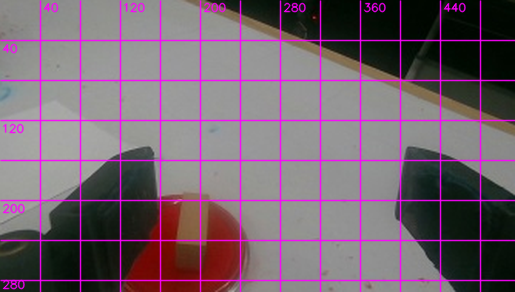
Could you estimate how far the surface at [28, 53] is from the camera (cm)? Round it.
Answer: roughly 36 centimetres
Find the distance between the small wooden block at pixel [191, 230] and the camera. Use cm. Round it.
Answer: roughly 17 centimetres
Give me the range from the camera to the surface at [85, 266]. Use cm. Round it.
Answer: roughly 6 centimetres
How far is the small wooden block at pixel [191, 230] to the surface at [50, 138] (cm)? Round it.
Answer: roughly 17 centimetres
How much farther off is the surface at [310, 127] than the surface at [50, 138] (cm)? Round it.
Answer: roughly 8 centimetres
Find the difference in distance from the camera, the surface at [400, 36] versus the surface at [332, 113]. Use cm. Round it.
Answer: roughly 132 centimetres
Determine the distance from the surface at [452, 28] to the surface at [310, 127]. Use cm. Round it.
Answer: roughly 156 centimetres
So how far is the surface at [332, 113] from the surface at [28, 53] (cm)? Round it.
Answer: roughly 34 centimetres
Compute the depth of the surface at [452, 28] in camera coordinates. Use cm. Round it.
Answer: roughly 156 centimetres
